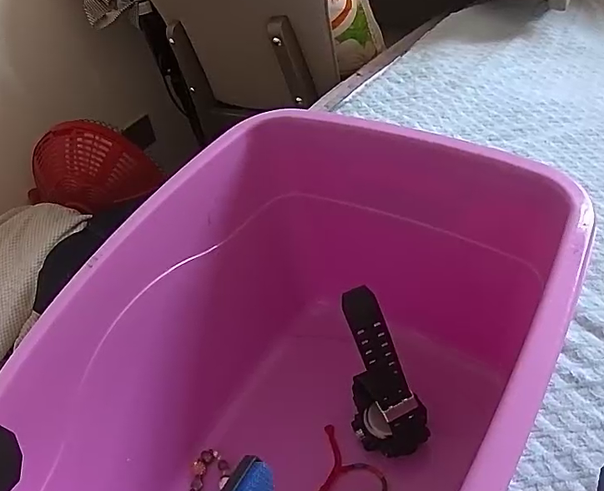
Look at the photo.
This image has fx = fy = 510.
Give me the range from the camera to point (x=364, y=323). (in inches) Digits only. 11.9
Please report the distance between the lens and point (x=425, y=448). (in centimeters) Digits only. 34.7
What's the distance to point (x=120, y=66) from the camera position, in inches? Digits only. 49.1
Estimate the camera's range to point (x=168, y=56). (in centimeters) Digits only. 112.8
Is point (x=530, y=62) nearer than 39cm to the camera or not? no
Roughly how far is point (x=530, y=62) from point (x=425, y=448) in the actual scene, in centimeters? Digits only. 64.7
